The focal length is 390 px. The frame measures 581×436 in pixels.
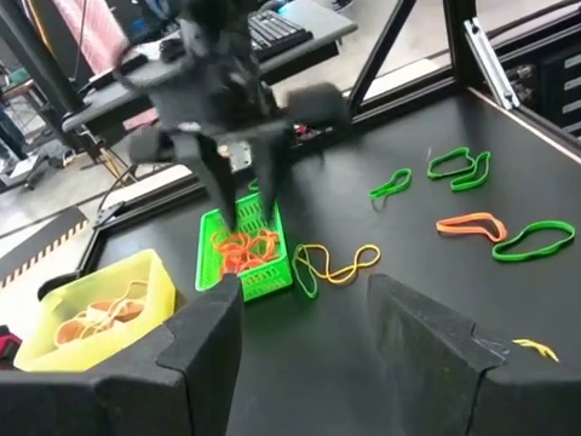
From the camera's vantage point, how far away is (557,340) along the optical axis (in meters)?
0.325

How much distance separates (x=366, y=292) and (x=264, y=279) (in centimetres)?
11.6

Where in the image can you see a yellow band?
(335,280)

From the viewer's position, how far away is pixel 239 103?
28.4 centimetres

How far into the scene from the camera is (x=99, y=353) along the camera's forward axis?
45.4 cm

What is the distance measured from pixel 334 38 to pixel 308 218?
635 millimetres

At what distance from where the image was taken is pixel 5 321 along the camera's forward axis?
2.287 metres

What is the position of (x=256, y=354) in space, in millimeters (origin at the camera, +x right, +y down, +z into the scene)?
(-38, 147, 419)

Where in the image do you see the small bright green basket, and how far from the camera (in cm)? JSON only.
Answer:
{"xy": [242, 252], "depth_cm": 52.9}

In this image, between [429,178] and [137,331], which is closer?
[137,331]

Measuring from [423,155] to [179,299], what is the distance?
1.315ft

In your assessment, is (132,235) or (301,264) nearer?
(301,264)

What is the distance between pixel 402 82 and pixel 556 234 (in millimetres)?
441

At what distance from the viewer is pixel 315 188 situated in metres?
0.611

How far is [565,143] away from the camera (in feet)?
1.608

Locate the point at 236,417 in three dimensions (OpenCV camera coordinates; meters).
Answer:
(-0.052, 0.192, 0.373)

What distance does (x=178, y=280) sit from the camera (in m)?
0.565

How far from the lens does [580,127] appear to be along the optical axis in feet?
2.411

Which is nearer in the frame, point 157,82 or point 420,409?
point 420,409
